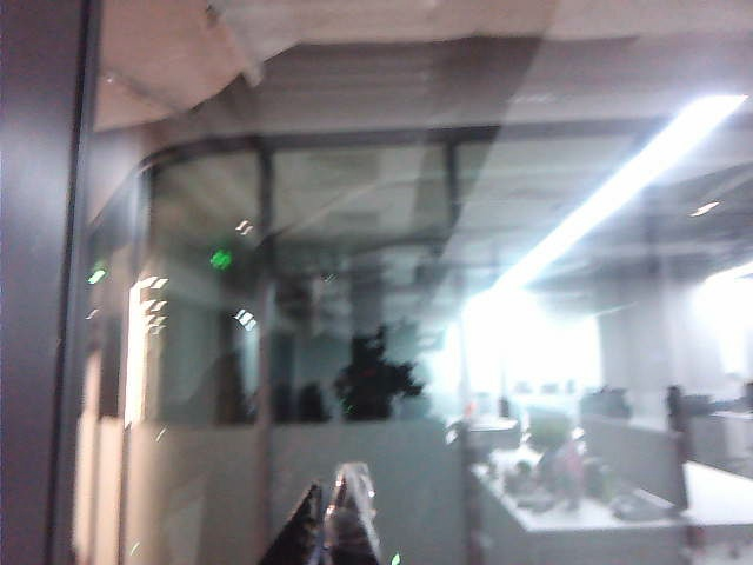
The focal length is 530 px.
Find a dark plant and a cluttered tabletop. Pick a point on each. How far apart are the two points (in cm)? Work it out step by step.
Dark plant: pixel (373, 379), depth ≈ 264.9 cm
Cluttered tabletop: pixel (565, 494), depth ≈ 242.2 cm
Offset in the image plane ≈ 98.9 cm
Depth offset = 264.9 - 242.2 = 22.7 cm
Distance = sqrt(offset in the image plane^2 + depth offset^2) = sqrt(98.9^2 + 22.7^2) = 101.5 cm
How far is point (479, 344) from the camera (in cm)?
262.3
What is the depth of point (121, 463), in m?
2.784
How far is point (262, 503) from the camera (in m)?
2.563
